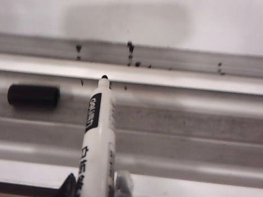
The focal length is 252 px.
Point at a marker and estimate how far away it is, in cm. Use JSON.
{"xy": [96, 131], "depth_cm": 11.5}
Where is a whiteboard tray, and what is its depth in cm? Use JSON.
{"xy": [202, 120], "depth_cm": 17.4}
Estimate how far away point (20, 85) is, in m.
0.180
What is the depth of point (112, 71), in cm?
18.5
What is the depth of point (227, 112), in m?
0.180
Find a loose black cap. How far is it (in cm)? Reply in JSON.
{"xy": [33, 95], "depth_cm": 17.6}
